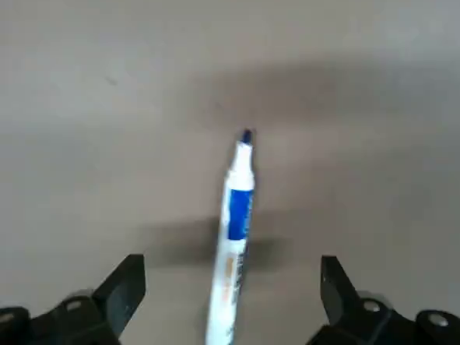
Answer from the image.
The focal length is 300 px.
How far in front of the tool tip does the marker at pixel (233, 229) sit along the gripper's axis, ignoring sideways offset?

1.0cm

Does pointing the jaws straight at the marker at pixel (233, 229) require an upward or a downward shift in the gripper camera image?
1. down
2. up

2

